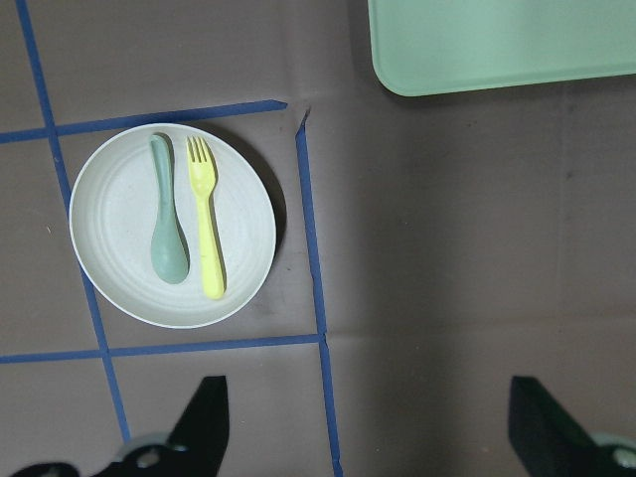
What's the spatial distance between the surface at (124,222) and the surface at (265,59)? Give it in meters. Digits only.
0.216
Straight-line distance, the surface at (234,268) to the surface at (485,87)? Give it in meters. Digits only.
0.298
The surface at (234,268) — depth? Give it in meters. Digits only.
0.481
is the camera less than 0.9m away from the surface at (87,227)
Yes
